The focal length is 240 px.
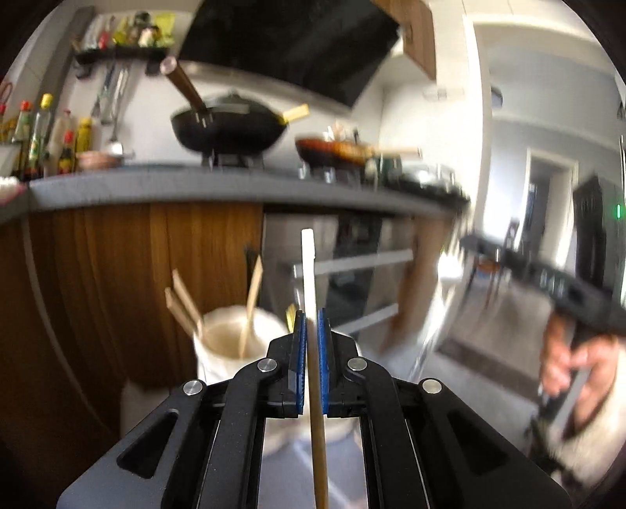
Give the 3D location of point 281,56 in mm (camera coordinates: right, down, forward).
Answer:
(-128, -824, 721)

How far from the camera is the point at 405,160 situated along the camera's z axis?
1262 millimetres

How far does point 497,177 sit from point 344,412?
3.004 meters

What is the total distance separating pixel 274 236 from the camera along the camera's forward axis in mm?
492

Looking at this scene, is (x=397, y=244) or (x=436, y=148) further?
(x=436, y=148)

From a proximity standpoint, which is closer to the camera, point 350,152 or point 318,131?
point 350,152

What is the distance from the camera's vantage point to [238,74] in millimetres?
725

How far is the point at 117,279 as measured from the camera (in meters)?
0.313

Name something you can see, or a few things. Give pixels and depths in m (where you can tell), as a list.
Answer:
- white ceramic utensil holder (231, 341): 0.217 m
- wooden chopstick (309, 282)

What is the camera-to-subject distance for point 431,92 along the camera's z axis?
3.346 ft

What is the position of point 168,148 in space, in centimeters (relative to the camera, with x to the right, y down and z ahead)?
(-54.9, -42.0, 72.7)

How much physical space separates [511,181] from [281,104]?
8.303 ft

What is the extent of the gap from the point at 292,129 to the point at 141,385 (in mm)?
1135

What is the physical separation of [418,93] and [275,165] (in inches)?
38.48

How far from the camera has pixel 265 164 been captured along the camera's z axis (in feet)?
3.308

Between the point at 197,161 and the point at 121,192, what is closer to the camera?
the point at 121,192

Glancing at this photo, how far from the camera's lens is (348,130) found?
1.217m

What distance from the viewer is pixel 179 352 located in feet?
1.397
